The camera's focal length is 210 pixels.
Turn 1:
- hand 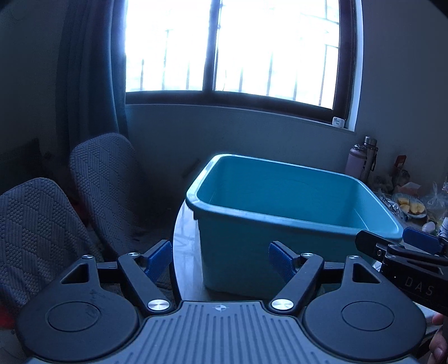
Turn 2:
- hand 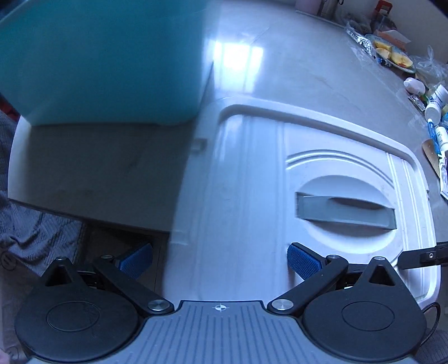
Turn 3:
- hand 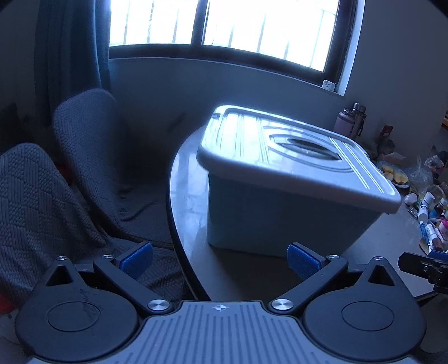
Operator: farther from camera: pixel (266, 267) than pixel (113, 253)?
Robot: no
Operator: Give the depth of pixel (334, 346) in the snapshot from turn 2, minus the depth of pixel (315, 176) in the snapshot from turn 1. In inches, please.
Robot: -14.2 inches
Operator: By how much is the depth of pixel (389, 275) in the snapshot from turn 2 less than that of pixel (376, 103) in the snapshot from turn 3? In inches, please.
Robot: 27.4 inches
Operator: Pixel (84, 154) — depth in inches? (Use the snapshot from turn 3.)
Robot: 23.2 inches
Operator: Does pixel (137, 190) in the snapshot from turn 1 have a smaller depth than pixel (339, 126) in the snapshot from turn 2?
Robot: no
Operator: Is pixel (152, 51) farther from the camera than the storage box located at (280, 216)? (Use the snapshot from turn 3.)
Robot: yes
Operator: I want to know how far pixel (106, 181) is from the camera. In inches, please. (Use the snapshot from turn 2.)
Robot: 6.6 inches
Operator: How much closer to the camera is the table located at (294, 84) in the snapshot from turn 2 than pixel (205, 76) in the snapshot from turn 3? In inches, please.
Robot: 22.6 inches
